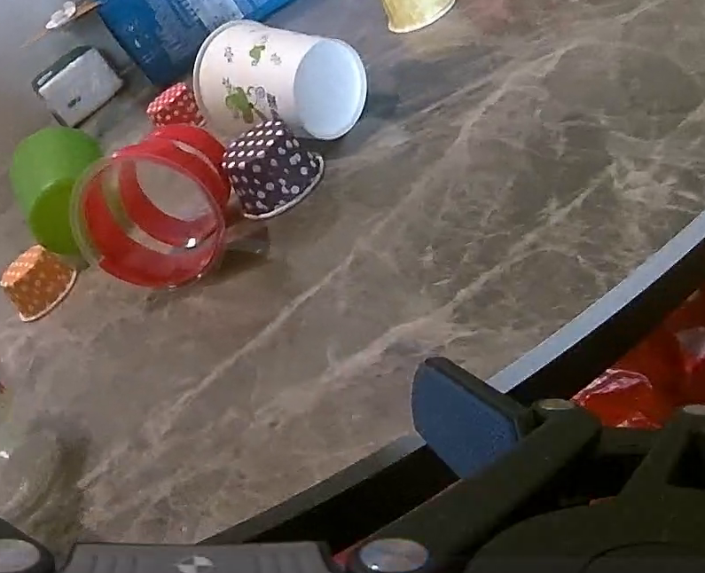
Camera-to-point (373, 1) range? around 0.476 m
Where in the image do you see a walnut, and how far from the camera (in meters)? I can't answer that: there isn't a walnut in the photo.
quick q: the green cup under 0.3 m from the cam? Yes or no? no
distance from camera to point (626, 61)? around 0.259 m
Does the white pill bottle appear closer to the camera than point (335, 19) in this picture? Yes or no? No white pill bottle in view, so I can't say.
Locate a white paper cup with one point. (279, 93)
